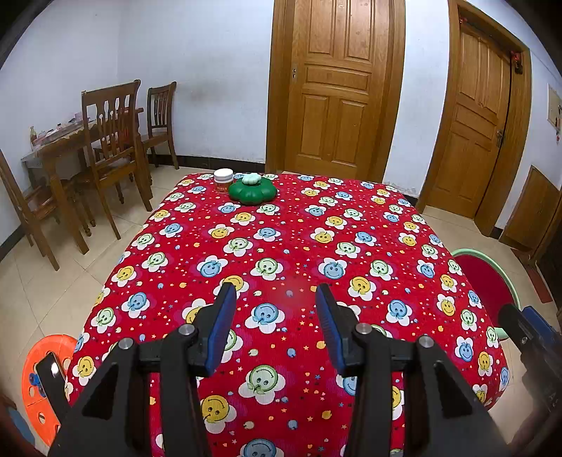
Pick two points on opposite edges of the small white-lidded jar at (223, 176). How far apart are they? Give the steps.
Real size ≈ 5.2 cm
Edge pixels: (223, 168), (223, 193)
Size in the image = 193 − 168 = 25 px
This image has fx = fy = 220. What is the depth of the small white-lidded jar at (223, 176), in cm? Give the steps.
Depth = focal length × real size ÷ size in the image = 220 × 5.2 ÷ 25 = 45.8 cm
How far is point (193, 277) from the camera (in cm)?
25.6
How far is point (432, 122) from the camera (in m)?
1.12
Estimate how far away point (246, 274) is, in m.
0.27
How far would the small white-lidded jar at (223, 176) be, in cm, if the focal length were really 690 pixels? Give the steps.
Depth = focal length × real size ÷ size in the image = 690 × 5.2 ÷ 25 = 143.5 cm
